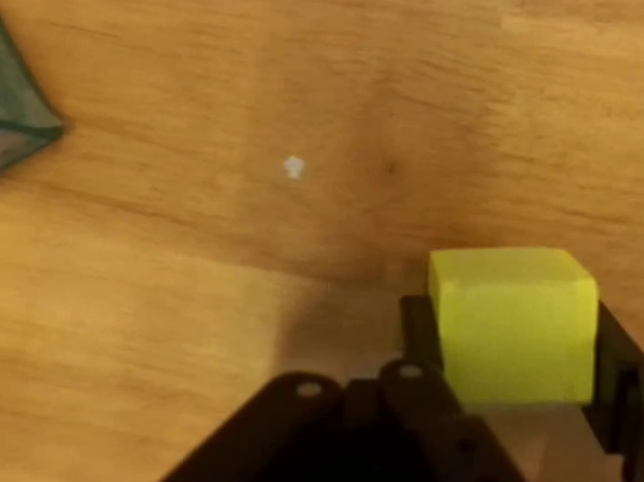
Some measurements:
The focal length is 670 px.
A grasp on the yellow block at (x=516, y=333) requires a jaw opening of about 3.5 cm.
The estimated depth of the yellow block at (x=516, y=333) from the camera is 14.6 cm.
